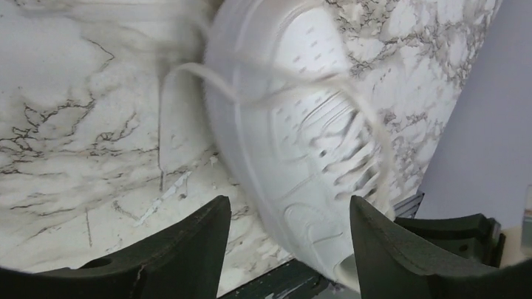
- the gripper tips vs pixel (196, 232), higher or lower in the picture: higher
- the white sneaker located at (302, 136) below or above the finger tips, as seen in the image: above
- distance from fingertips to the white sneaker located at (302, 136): 6.2 centimetres
